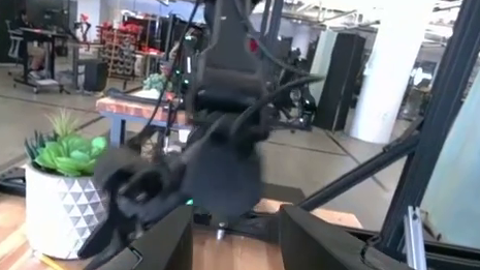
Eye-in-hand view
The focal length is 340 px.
Measured at the fingertips, my distance to the plant at <67, 190> is 0.385 m.
